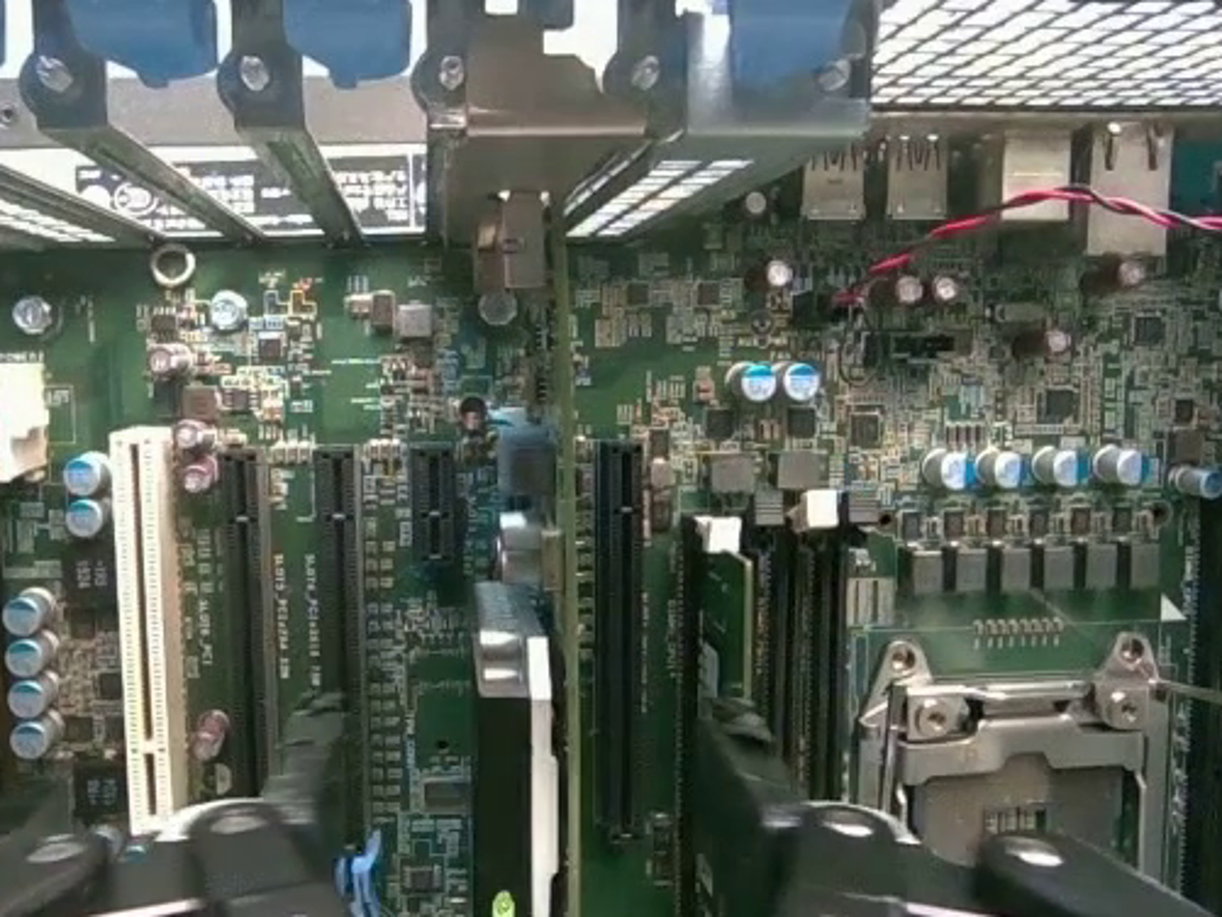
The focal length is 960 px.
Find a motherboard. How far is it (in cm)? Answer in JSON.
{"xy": [893, 515], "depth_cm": 21.8}
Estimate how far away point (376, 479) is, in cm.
21.1
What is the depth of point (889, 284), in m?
0.207
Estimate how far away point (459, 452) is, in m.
0.211
